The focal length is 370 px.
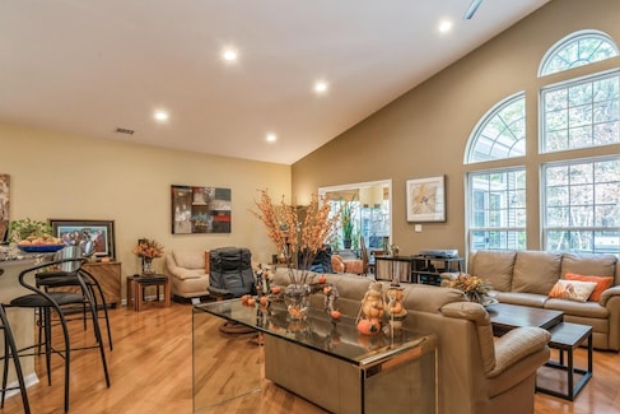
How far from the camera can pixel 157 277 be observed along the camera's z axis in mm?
6291

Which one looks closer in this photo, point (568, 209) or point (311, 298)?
point (311, 298)

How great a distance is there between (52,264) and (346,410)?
7.40 ft

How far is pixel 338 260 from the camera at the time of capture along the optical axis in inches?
276

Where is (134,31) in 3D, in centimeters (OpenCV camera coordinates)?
(-182, -182, 419)

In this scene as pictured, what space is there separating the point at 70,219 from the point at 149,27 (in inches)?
135

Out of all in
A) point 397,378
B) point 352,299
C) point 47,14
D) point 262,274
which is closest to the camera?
point 397,378

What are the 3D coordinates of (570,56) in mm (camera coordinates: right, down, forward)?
(3506, -2004, 4885)

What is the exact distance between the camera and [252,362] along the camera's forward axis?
3.50 m

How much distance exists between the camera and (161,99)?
18.2ft

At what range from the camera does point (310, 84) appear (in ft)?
18.8

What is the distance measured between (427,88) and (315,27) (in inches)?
101

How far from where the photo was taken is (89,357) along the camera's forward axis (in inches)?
152

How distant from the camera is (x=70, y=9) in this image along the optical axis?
3.79 metres

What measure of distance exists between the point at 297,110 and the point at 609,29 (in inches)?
172

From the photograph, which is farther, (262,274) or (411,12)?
(411,12)

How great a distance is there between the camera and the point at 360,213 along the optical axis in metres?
8.20

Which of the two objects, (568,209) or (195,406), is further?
(568,209)

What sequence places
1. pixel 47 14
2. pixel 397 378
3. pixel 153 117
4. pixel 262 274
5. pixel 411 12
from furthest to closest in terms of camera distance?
pixel 153 117
pixel 411 12
pixel 47 14
pixel 262 274
pixel 397 378

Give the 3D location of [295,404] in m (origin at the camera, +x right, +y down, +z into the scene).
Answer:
(-0.10, 1.46, 2.68)

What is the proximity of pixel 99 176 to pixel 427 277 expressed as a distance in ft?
18.0

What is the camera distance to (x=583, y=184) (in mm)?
4689

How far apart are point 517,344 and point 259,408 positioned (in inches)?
71.6
